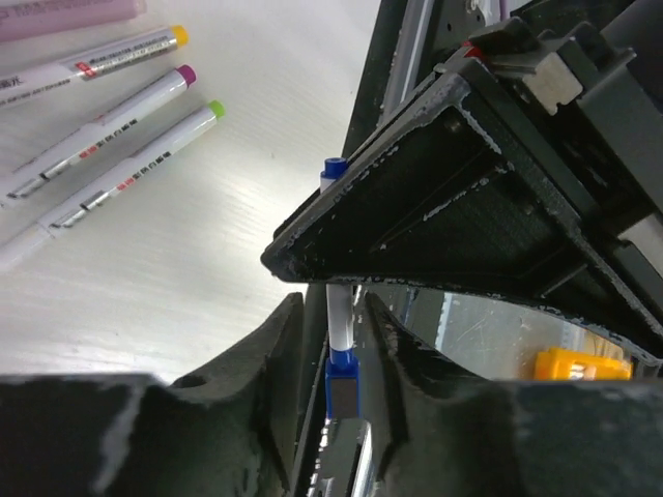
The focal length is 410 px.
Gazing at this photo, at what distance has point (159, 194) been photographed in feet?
0.642

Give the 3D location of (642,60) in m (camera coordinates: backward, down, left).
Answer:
(-0.089, -0.041, -0.068)

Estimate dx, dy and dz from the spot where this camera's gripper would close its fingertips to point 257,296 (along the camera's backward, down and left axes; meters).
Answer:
(-0.090, 0.010, 0.045)

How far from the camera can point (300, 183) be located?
25.6cm

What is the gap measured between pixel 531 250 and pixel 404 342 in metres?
0.047

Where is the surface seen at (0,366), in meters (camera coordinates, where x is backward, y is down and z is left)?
(-0.158, 0.047, 0.133)

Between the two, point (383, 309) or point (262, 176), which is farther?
point (262, 176)

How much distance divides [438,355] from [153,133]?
6.65 inches

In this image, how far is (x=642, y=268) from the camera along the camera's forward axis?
9.3cm

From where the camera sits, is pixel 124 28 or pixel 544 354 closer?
pixel 124 28

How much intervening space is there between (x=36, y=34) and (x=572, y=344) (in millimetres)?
734

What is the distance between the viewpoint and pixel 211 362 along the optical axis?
85 millimetres

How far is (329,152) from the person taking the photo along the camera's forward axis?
272 mm

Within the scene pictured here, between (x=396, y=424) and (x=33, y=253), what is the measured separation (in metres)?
0.167

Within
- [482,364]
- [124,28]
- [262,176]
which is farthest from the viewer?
[482,364]

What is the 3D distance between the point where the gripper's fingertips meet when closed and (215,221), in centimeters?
9.9

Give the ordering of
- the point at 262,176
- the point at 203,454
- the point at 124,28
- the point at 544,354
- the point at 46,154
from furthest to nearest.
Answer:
1. the point at 544,354
2. the point at 262,176
3. the point at 124,28
4. the point at 46,154
5. the point at 203,454

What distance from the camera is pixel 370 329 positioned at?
10.7 centimetres

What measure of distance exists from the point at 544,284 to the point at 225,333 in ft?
0.558

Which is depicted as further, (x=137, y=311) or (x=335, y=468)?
(x=335, y=468)

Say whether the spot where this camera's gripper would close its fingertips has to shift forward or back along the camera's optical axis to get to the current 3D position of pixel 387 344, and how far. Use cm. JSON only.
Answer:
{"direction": "back", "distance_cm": 5.6}

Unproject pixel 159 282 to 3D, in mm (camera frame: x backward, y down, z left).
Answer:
(-198, 17, 88)

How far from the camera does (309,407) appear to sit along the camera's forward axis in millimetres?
289

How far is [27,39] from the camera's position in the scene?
0.157 meters

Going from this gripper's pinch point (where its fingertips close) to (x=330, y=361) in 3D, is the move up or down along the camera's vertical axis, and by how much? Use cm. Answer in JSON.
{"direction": "down", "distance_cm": 2.5}

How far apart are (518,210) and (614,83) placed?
0.039m

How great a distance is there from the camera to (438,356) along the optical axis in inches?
3.44
